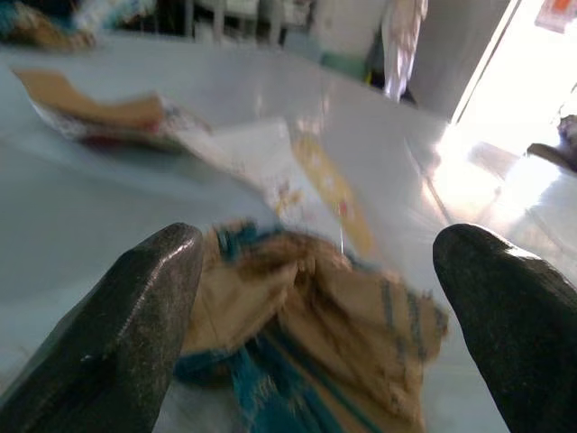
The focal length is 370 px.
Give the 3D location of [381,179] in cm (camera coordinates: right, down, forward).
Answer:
(8.4, -2.9, 32.0)

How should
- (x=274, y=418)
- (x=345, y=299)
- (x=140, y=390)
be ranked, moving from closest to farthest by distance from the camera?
(x=140, y=390)
(x=274, y=418)
(x=345, y=299)

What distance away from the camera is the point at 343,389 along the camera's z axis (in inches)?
4.44

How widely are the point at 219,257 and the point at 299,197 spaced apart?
0.075 metres

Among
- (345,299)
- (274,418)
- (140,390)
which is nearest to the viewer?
(140,390)

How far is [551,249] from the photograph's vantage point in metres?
0.293

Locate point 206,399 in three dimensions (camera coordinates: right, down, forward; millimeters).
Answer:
(-25, 59, 115)

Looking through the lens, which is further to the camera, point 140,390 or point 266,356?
point 266,356

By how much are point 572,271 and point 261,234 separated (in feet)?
0.838

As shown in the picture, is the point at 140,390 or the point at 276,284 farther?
the point at 276,284

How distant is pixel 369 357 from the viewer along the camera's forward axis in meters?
0.119

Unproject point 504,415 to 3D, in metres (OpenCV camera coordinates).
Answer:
(0.044, 0.041, 0.074)

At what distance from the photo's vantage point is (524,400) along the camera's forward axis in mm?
69

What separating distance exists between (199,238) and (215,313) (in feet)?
0.093

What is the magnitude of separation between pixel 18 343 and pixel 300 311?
9.3 cm

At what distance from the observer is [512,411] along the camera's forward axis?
0.071m

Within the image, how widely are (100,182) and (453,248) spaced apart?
0.621 feet

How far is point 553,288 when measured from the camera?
67 millimetres

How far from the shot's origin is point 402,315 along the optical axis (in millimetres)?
125

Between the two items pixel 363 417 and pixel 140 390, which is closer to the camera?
pixel 140 390

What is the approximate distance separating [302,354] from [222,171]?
16.2 cm

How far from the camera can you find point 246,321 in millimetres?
111

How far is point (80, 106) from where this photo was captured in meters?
0.250
